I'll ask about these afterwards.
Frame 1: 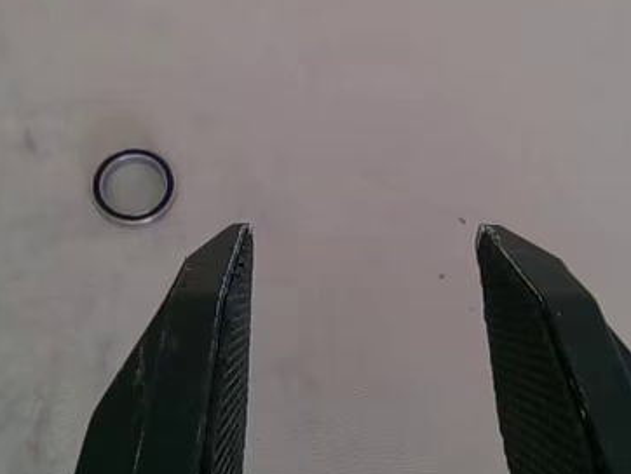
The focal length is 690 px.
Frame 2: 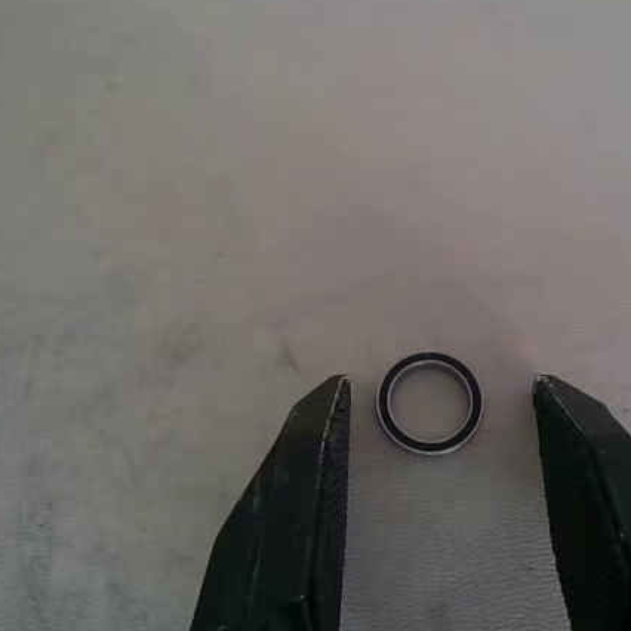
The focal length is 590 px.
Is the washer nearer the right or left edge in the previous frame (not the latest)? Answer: left
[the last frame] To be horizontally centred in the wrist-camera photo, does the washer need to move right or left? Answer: left
